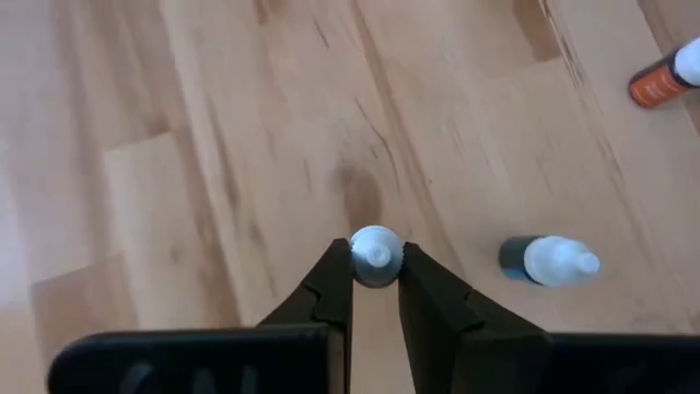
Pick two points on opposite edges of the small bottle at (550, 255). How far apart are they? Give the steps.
True size ≈ 1.7 cm
Endpoints: (550, 235), (550, 286)
Apparent size = 286 - 235 = 51 px
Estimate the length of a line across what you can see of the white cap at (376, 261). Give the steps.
True size ≈ 1.8 cm
Endpoints: (376, 226), (376, 287)
Apparent size = 287 - 226 = 61 px
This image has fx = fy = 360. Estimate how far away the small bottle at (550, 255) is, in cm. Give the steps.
Depth = focal length · true size / apparent size = 360 · 1.7 / 51 = 12.0 cm
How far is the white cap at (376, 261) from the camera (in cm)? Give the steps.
Depth = focal length · true size / apparent size = 360 · 1.8 / 61 = 10.6 cm
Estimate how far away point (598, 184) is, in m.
0.155
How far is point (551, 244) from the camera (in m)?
0.117
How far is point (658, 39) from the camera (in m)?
0.164
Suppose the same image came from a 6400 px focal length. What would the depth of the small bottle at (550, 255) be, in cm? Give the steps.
Depth = focal length · true size / apparent size = 6400 · 1.7 / 51 = 213.3 cm
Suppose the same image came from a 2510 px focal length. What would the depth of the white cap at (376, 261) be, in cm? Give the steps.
Depth = focal length · true size / apparent size = 2510 · 1.8 / 61 = 74.1 cm
